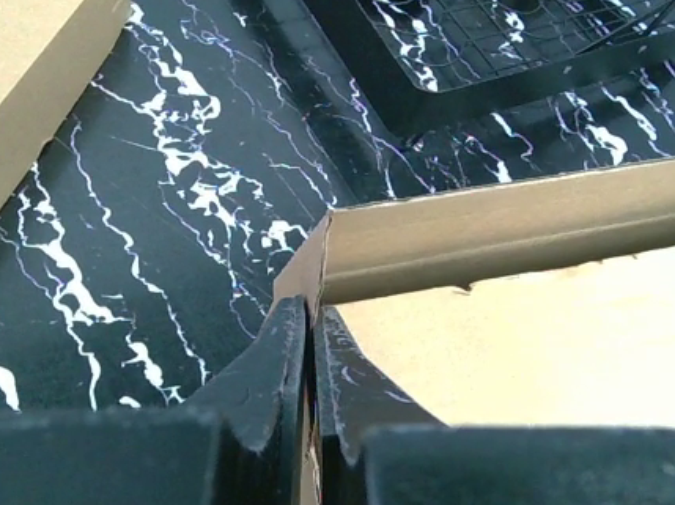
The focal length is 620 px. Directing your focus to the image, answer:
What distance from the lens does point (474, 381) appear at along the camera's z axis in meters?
0.18

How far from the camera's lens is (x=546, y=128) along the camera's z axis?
0.52m

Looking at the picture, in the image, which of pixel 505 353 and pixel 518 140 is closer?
pixel 505 353

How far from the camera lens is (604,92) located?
0.57 m

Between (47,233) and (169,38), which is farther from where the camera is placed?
(169,38)

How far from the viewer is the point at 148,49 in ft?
1.46

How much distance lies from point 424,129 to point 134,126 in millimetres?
204

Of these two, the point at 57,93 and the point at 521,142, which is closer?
the point at 57,93

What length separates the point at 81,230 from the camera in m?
0.37

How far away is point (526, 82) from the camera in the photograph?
1.521ft

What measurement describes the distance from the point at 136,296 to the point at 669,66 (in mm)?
562

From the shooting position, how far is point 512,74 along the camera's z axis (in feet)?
1.43

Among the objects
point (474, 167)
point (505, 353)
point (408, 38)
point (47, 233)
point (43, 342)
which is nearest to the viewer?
point (505, 353)

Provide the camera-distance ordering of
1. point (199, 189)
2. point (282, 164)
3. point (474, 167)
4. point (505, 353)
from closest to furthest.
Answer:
1. point (505, 353)
2. point (199, 189)
3. point (282, 164)
4. point (474, 167)

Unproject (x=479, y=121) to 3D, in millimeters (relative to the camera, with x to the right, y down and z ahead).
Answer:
(116, -107, 503)

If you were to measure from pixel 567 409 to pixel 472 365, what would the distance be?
3.2 centimetres

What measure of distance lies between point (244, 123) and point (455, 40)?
0.736ft

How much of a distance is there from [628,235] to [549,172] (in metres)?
0.29

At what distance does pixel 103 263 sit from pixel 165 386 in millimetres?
84

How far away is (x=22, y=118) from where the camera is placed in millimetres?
349

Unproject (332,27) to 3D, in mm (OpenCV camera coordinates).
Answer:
(-4, -171, 461)

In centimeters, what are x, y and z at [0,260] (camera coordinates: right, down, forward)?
(-19.3, 0.4, 34.4)

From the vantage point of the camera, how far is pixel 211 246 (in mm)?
385
